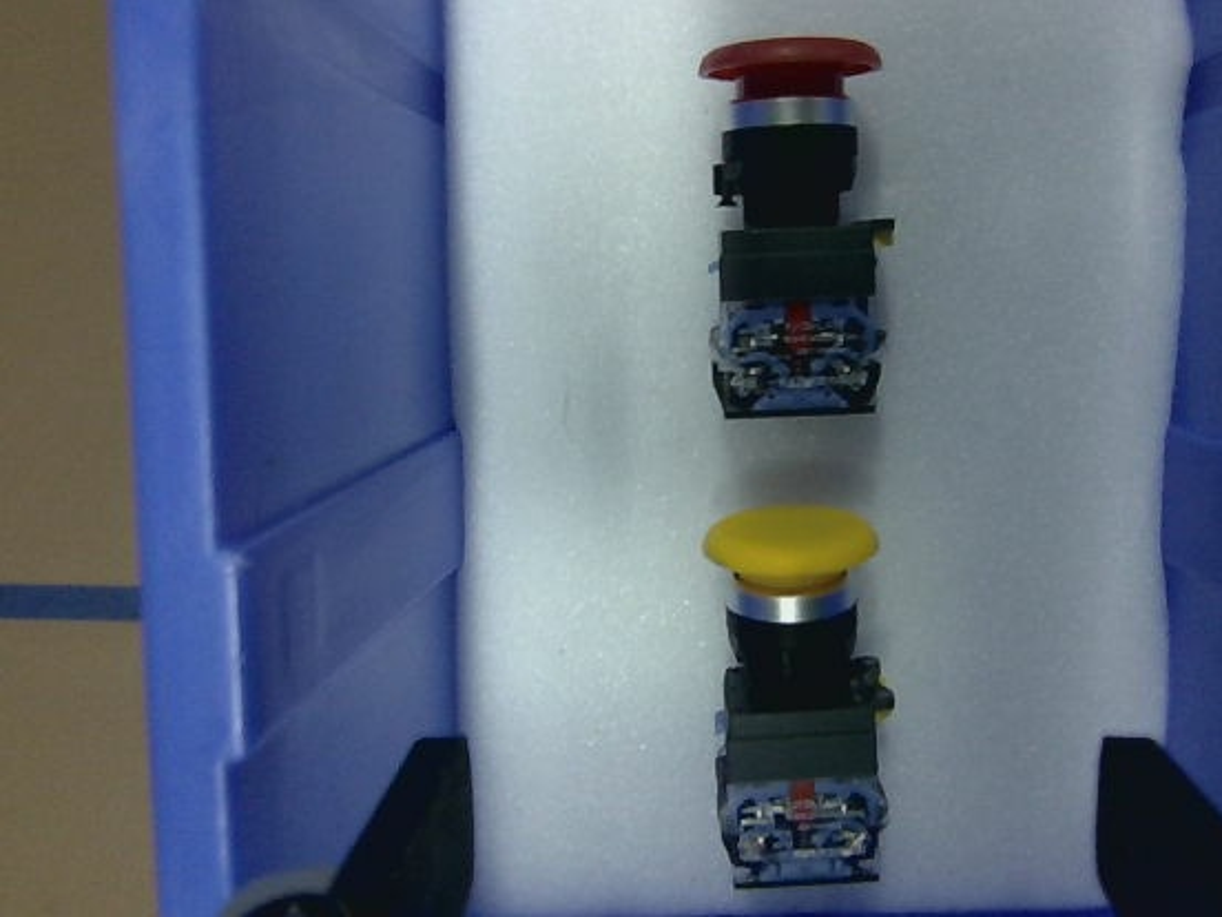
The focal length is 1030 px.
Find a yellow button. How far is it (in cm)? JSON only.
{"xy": [784, 550], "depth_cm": 21.9}
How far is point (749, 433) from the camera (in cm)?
25.2
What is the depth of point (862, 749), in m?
0.224
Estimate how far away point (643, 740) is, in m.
0.261
